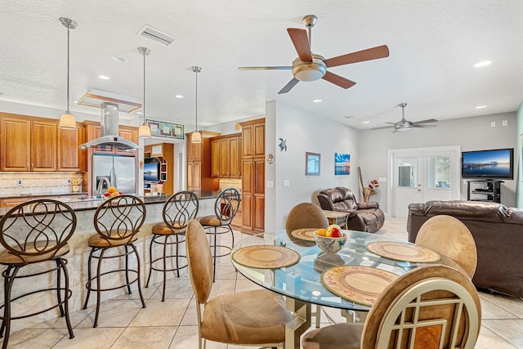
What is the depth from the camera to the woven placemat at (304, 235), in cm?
229.0
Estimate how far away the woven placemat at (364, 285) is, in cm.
129.8
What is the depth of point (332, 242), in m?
1.660
